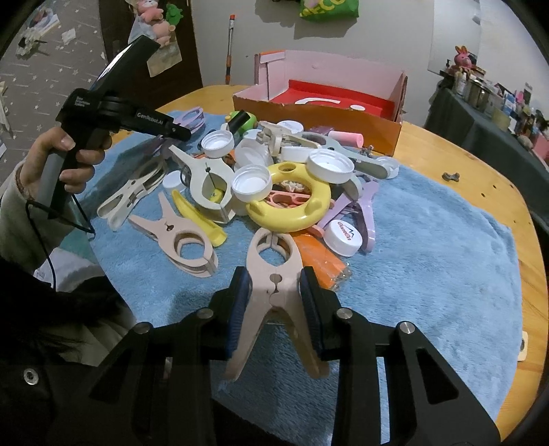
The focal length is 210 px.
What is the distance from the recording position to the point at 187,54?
4.124ft

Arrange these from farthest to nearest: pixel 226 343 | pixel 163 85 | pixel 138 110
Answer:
pixel 163 85 → pixel 138 110 → pixel 226 343

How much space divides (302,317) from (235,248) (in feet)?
0.302

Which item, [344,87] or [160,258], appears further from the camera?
[344,87]

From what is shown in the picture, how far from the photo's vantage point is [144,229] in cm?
17.3

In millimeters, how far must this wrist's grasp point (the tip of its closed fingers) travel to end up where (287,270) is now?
13

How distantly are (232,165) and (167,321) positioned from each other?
0.150 meters

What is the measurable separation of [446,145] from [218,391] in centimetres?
51.9

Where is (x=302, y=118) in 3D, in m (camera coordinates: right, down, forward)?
(0.044, -0.148, 0.284)

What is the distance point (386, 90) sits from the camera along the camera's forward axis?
34.1 cm

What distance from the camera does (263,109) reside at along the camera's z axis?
12.05 inches

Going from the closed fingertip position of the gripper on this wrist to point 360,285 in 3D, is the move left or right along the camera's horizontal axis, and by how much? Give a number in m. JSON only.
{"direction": "right", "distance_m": 0.065}

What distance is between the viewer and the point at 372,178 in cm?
19.3

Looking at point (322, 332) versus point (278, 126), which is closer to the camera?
point (322, 332)

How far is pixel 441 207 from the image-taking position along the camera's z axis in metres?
0.190

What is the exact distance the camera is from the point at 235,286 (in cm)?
9.7

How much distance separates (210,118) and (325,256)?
0.342 m

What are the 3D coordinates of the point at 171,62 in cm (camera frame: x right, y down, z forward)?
(-79.0, -123.0, 117.8)

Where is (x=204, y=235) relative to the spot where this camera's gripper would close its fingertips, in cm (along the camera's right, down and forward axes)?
(-5.5, -2.4, 3.2)

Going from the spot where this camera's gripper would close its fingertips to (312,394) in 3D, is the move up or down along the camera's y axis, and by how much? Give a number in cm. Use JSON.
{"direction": "down", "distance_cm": 7.2}

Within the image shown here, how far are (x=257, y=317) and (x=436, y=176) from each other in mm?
307

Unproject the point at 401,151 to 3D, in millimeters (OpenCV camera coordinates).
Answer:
(204, -108, 279)

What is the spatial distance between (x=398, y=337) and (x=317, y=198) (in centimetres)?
11.4

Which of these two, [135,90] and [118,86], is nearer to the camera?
[118,86]

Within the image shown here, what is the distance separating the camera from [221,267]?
0.530 feet

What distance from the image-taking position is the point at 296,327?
0.093m

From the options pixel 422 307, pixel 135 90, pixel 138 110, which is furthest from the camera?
pixel 135 90
